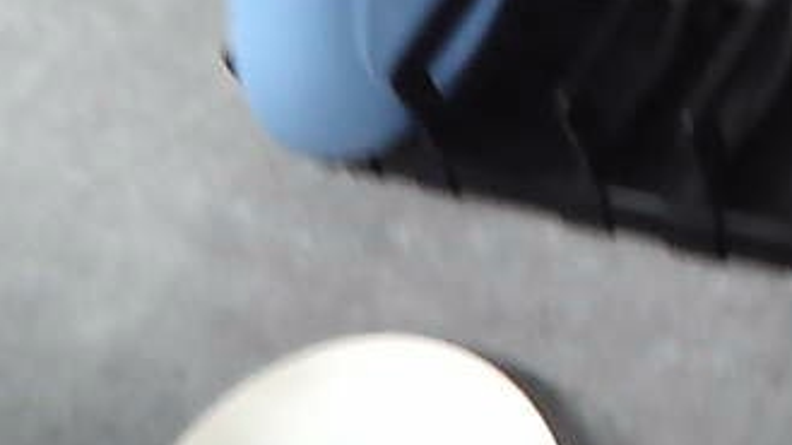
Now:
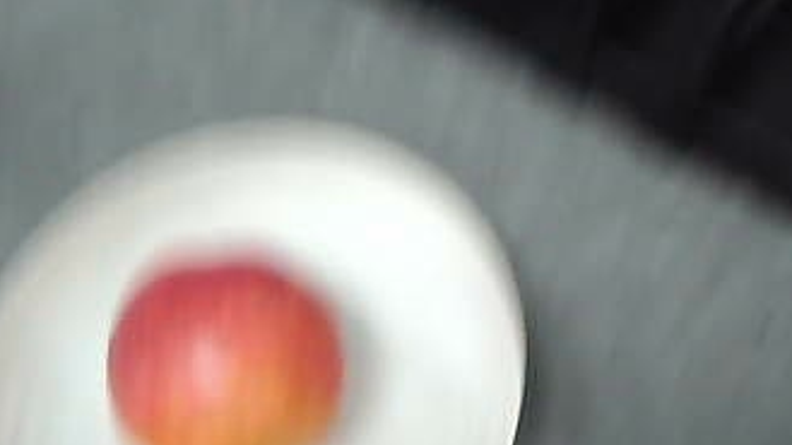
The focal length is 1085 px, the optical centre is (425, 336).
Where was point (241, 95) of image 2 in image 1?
[310, 312]
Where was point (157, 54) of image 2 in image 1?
[237, 294]
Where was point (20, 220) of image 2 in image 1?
out of view
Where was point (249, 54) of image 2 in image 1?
[312, 273]
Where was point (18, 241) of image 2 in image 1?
out of view
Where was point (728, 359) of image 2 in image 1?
out of view
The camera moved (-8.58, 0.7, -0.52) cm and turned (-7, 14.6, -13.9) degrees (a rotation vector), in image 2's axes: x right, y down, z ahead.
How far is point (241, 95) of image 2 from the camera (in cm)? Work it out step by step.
In image 1: (310, 312)
Lens distortion: small
Without the rotation = (310, 312) rotated by (7, -14.6, 13.9) degrees = (42, 109)
Disparity in x = 42 - 241 = -199 px
Pixels from centre = 42 - 425 = -383 px
Depth = (focal length × move right - pixels from centre × move ahead) / disparity = (1085 × (-8.58) - (-383) × (-0.52)) / (-199) = (-9309.3 - 199.16) / (-199) = -9508.46 / (-199) = 47.8 cm
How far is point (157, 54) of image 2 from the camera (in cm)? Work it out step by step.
In image 1: (237, 294)
Lens distortion: small
Without the rotation = (237, 294) rotated by (7, -14.6, 13.9) degrees = (-36, 67)
Disparity in x = -36 - 157 = -193 px
Pixels from centre = -36 - 425 = -461 px
Depth = (focal length × move right - pixels from centre × move ahead) / disparity = (1085 × (-8.58) - (-461) × (-0.52)) / (-193) = (-9309.3 - 239.72) / (-193) = -9549.02 / (-193) = 49.5 cm
